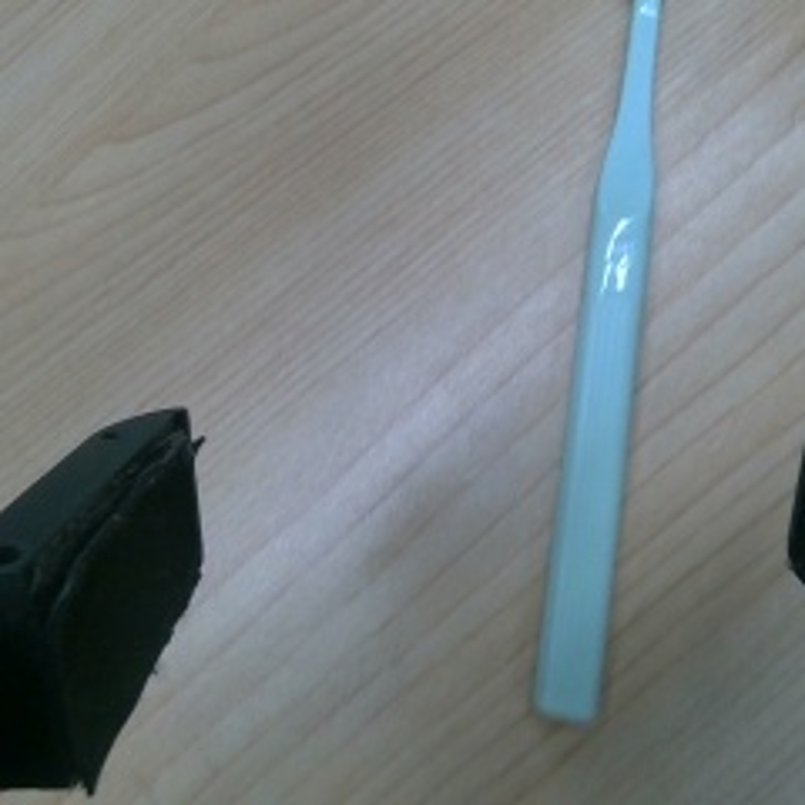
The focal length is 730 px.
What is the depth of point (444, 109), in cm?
16.8
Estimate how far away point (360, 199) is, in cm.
16.9
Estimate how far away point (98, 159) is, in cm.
18.3
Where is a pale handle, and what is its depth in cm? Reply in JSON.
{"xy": [605, 417], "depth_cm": 14.8}
